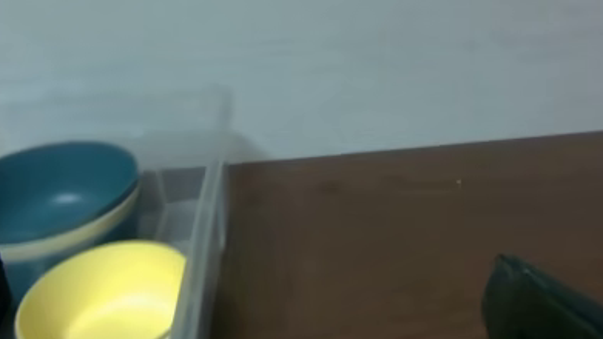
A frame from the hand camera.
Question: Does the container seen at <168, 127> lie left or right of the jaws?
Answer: Horizontally, the container seen at <168, 127> is offset from the gripper to the left.

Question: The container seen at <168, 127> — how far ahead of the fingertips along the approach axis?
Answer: Looking down the gripper's axis, the fingertips are behind the container seen at <168, 127> by 39.7 cm.

